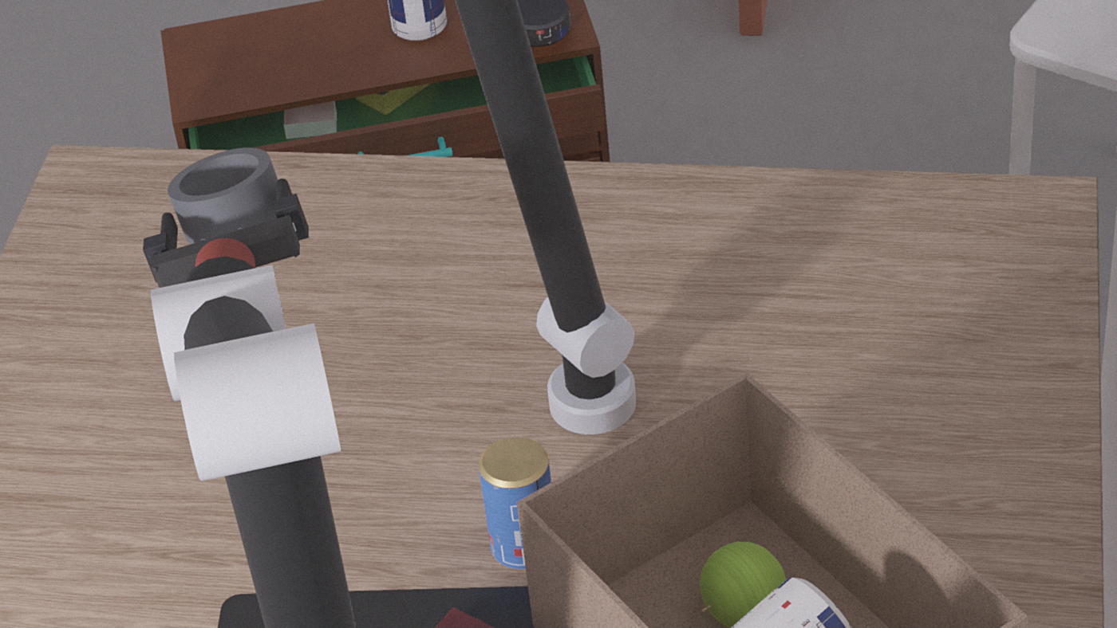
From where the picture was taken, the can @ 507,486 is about 2.32 metres away.
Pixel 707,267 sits 2.70 metres from the camera.
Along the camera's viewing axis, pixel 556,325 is 2.46 metres out.
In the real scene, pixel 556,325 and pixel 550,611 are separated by 0.32 metres, point to point.
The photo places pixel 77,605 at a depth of 2.41 metres.
